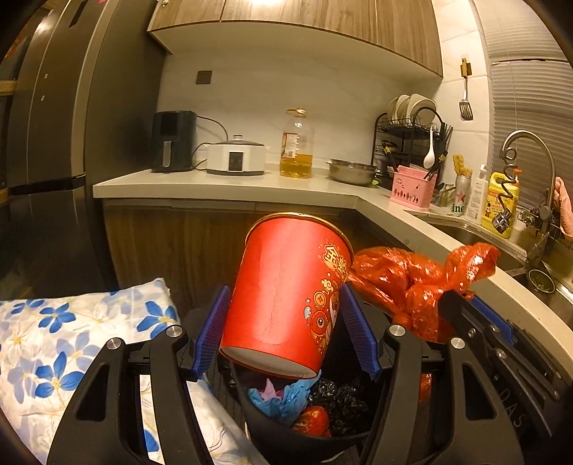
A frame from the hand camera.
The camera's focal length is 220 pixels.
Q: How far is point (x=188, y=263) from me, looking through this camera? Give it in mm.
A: 751 mm
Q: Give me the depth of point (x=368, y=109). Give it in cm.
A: 112.1 cm
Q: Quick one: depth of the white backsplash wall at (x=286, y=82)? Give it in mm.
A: 1028 mm
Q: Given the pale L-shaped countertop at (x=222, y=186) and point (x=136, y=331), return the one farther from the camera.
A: The pale L-shaped countertop at (x=222, y=186)
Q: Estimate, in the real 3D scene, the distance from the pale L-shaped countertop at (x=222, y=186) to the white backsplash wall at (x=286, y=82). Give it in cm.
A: 81.4 cm
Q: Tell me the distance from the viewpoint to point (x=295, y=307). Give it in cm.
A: 9.5 cm
